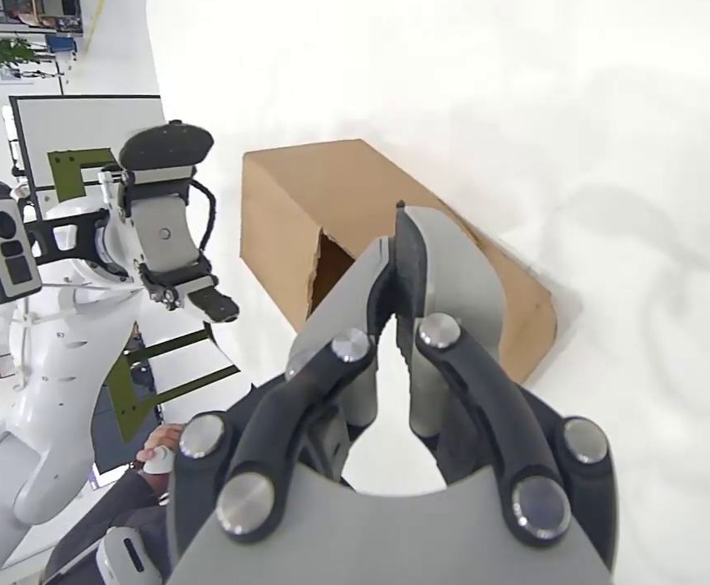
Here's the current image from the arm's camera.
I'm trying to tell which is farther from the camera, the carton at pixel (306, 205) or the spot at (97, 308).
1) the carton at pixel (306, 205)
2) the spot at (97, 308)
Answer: 2) the spot at (97, 308)
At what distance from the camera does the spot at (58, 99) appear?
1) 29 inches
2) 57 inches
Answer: 2) 57 inches
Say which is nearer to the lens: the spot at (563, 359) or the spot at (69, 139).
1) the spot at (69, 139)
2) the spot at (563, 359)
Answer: 2) the spot at (563, 359)
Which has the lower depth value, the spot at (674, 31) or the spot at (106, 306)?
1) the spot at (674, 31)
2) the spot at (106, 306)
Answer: 1) the spot at (674, 31)
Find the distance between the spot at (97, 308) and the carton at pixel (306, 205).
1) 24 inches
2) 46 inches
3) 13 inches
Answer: 3) 13 inches
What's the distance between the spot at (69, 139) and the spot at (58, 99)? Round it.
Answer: 6 inches
